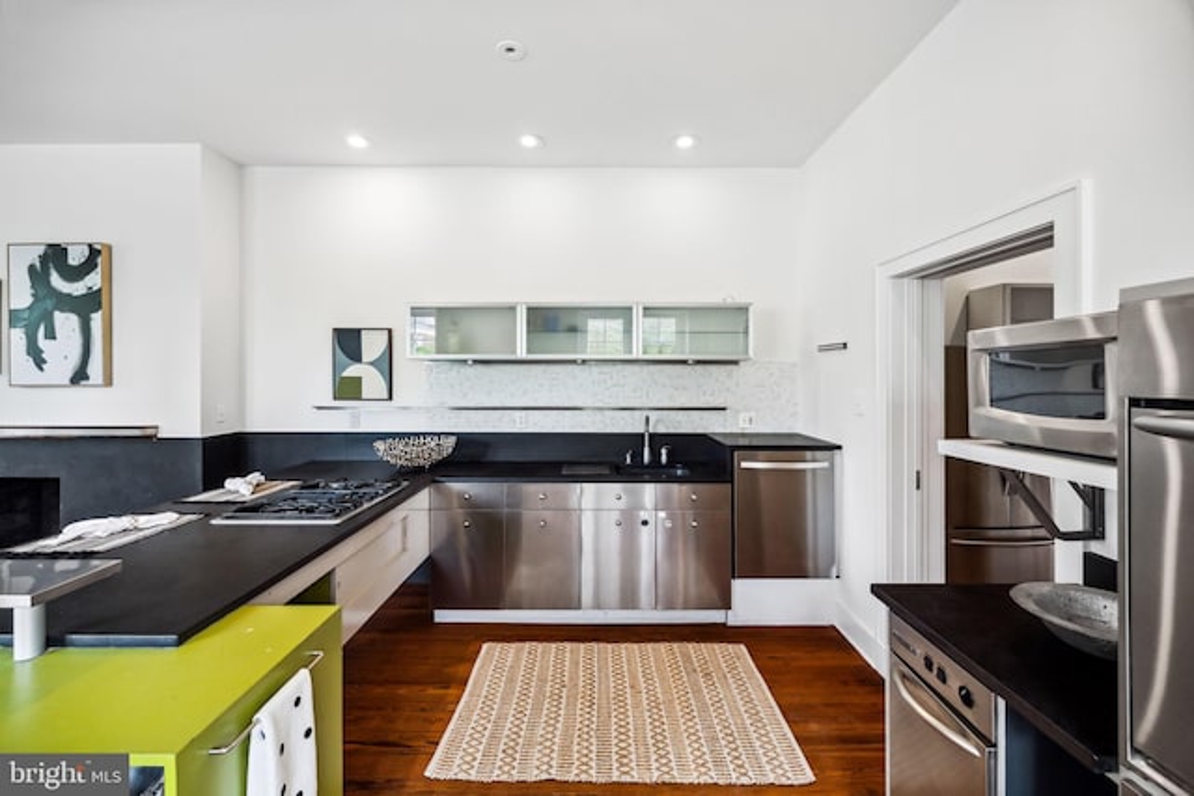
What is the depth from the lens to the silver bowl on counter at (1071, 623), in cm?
126.9
